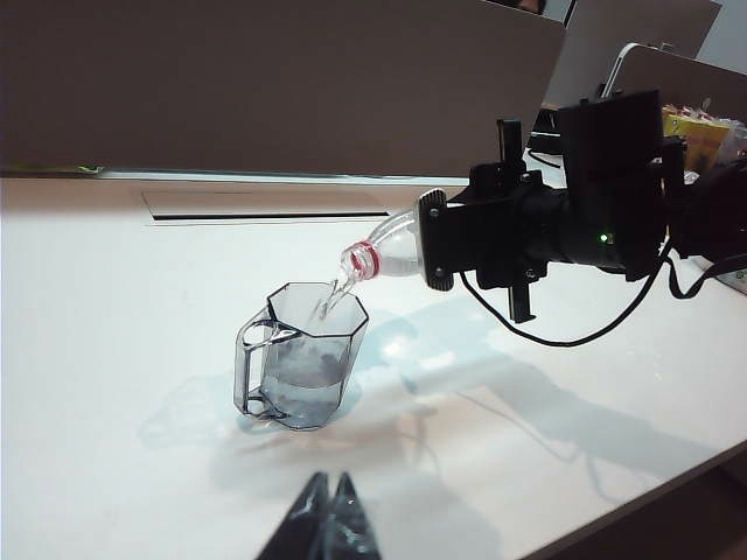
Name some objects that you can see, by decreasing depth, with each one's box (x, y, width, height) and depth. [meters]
- yellow snack package: [663, 112, 66, 62]; 1.209 m
- clear plastic pitcher: [233, 282, 135, 147]; 0.416 m

